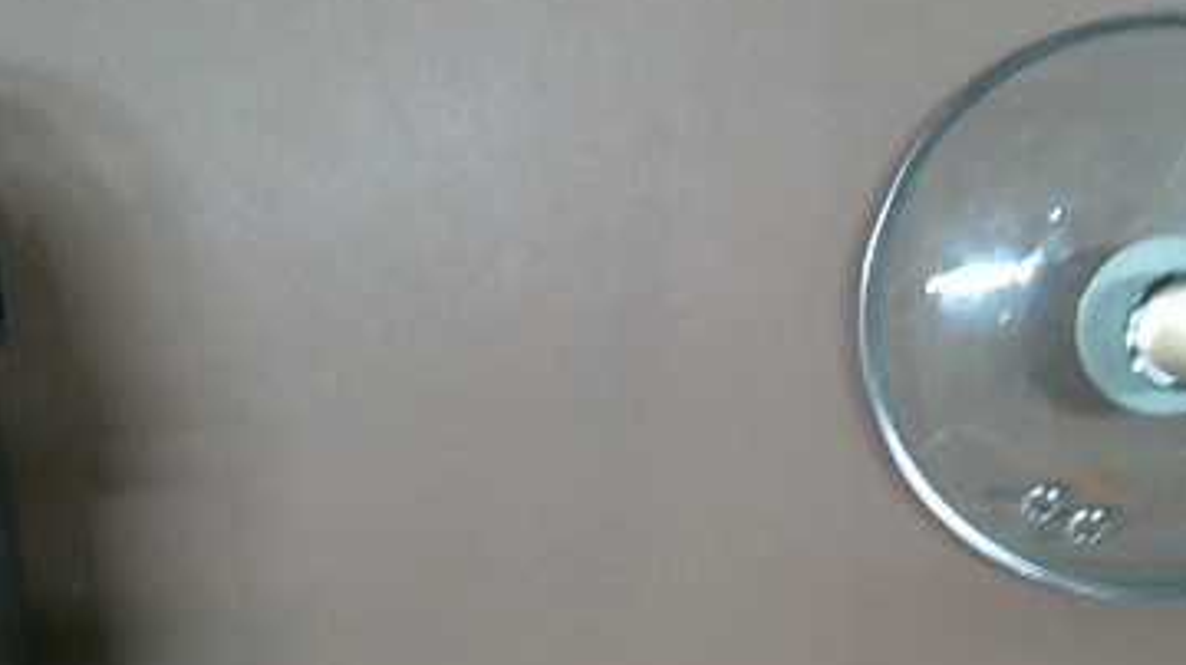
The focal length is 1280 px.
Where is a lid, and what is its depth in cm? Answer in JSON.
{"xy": [1164, 271], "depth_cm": 48.3}
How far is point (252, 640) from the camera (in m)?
0.61
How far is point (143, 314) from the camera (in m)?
0.58
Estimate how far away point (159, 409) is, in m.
0.59
